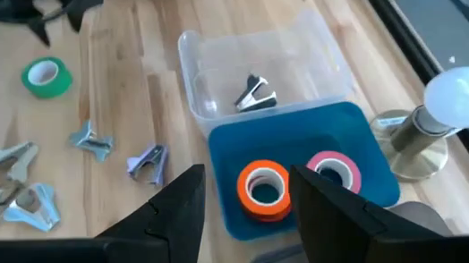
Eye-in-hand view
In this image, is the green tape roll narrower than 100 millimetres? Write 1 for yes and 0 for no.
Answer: 1
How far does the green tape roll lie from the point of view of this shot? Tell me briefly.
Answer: Close to 434 millimetres.
